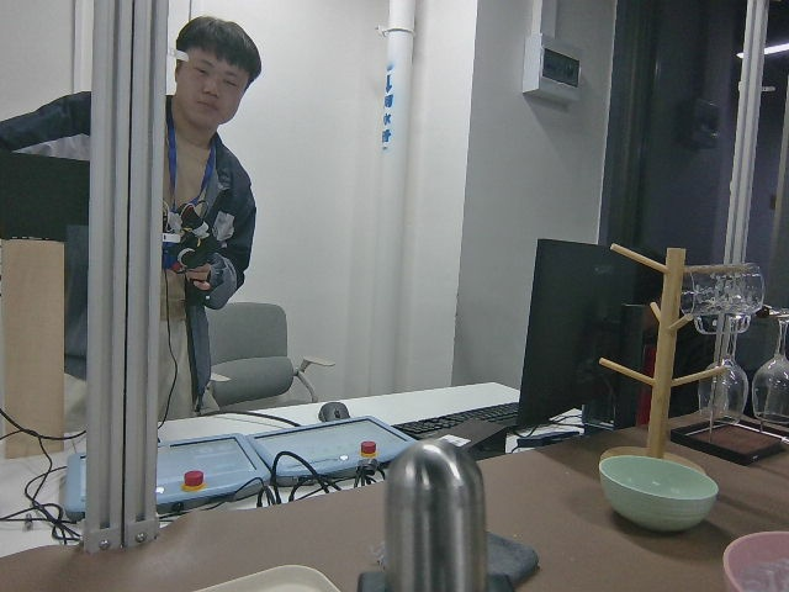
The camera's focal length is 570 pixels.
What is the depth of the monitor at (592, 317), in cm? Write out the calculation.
Real span ≈ 31.9 cm
Edges: (582, 407), (601, 245)
Apparent span = sqrt((601 - 582)^2 + (407 - 245)^2) = 163 px
Depth = focal length * real span / apparent span = 570 * 31.9 / 163 = 111.6 cm
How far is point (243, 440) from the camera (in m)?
1.08
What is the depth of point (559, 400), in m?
1.05
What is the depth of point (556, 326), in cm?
100.5
